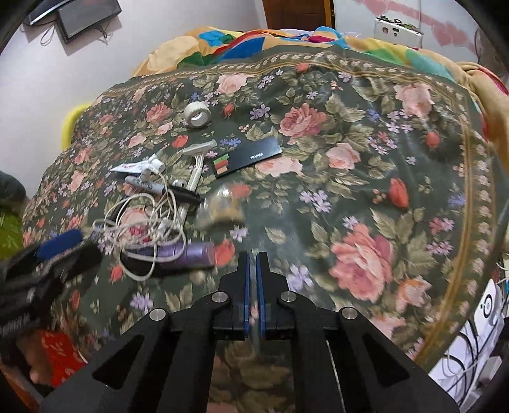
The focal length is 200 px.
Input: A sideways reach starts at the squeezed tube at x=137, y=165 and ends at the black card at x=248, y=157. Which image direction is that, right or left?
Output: Right.
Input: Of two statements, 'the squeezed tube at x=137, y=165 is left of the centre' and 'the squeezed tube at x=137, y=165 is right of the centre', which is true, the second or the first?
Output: The first.
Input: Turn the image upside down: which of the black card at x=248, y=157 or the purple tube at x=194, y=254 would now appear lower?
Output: The black card.
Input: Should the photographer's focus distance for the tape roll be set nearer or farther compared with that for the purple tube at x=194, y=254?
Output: Farther.
